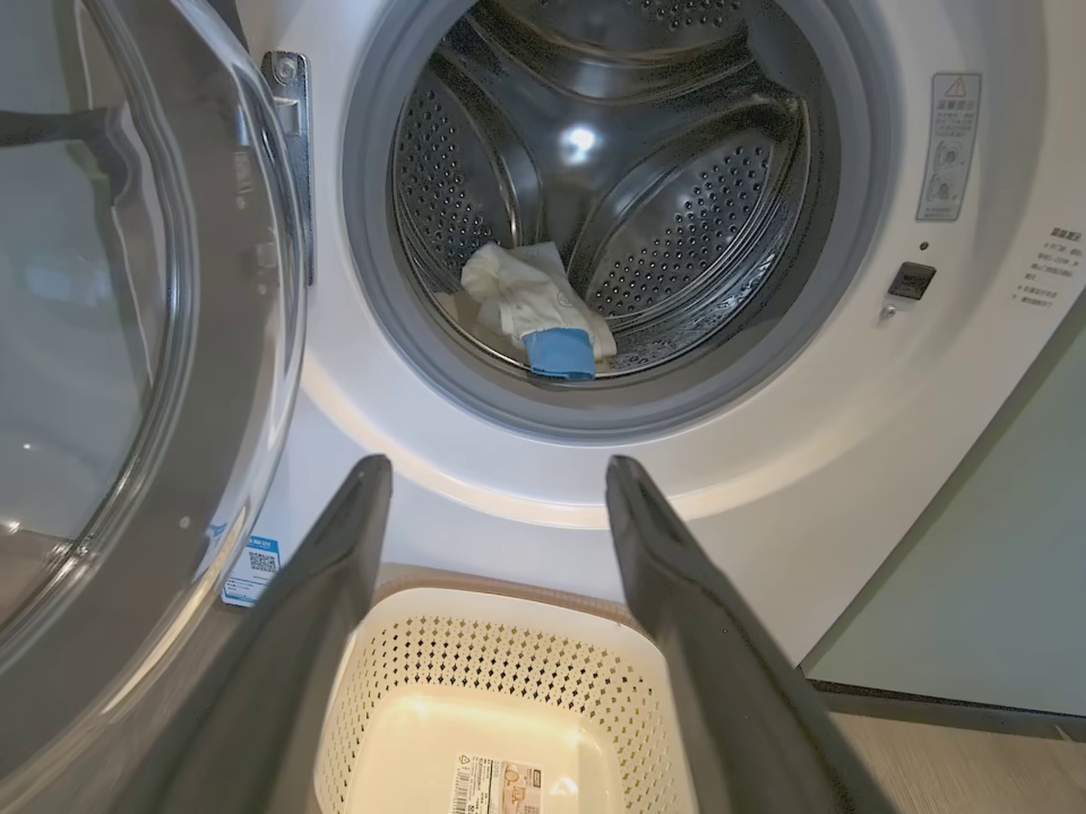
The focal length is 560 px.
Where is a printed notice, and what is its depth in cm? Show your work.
Position in the image: (957, 86)
Edges: (941, 221), (958, 74)
Apparent span = √((958 − 941)² + (221 − 74)²) = 148 px
Actual span ≈ 7.8 cm
Depth = focal length × actual span / apparent span = 560 × 7.8 / 148 = 29.5 cm
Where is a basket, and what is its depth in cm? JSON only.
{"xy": [499, 713], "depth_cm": 54.8}
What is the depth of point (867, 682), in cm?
53.9
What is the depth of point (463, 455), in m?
0.452
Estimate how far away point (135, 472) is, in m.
0.271
